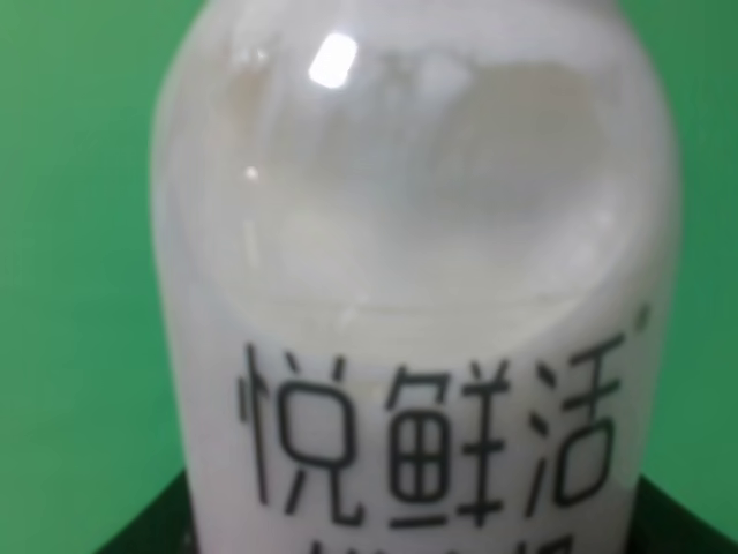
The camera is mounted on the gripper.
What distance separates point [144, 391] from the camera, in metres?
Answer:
The camera is 0.311 metres from point [144, 391].
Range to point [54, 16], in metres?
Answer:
Close to 0.366 metres.
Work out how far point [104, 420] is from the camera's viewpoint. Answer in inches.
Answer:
Looks like 12.2 inches.
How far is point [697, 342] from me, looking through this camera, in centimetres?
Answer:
The depth is 29.4 centimetres.
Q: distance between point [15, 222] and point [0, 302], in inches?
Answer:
I get 1.5 inches.
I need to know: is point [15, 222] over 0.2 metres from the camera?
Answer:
yes
